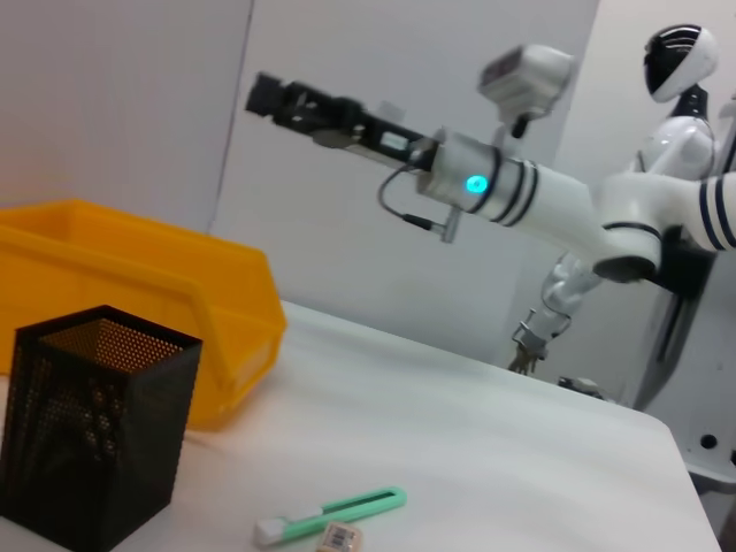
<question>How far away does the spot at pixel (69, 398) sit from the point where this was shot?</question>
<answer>about 0.36 meters</answer>
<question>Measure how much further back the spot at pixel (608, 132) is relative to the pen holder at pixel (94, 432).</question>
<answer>about 2.10 meters</answer>
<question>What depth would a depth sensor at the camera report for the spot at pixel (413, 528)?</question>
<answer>about 0.48 meters</answer>
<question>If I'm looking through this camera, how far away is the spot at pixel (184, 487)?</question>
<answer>about 0.46 meters</answer>
